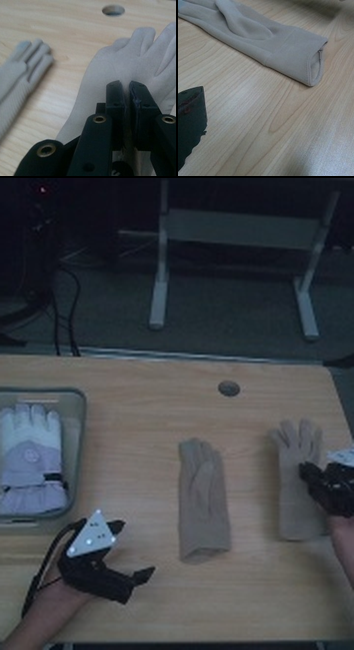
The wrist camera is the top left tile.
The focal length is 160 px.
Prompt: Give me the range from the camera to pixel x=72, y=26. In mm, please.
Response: 316 mm from the camera.

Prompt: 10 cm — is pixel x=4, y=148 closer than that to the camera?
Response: no

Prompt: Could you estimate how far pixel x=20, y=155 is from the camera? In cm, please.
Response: It's 18.1 cm away.

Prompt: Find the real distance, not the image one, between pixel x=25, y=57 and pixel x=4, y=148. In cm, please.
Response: 12.5 cm

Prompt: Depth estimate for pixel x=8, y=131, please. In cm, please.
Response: About 20.0 cm from the camera.

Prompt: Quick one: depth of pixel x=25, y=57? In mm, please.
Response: Looks like 245 mm.

